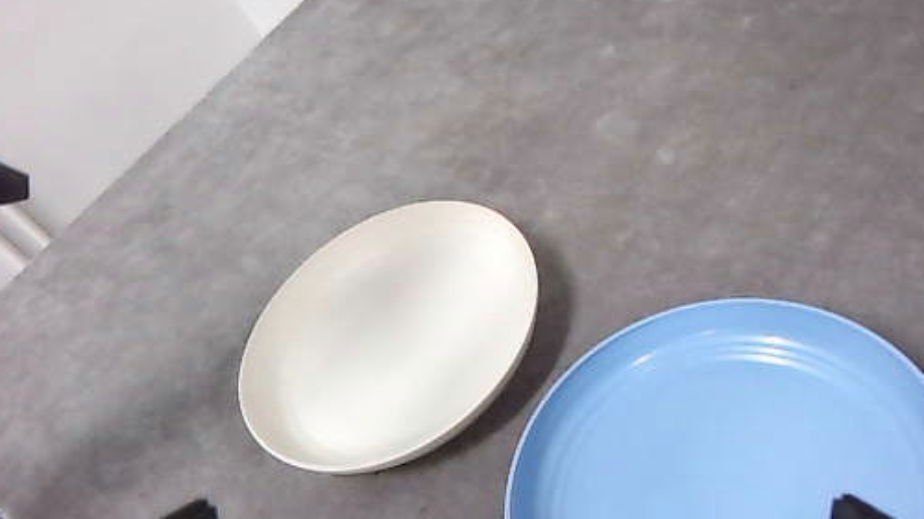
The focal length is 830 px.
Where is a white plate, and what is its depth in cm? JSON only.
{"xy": [390, 337], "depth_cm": 52.9}
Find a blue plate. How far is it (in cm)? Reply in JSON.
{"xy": [682, 464], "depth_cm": 39.5}
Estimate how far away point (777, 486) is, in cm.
37.5
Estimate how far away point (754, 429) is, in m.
0.394
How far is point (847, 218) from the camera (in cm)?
45.5
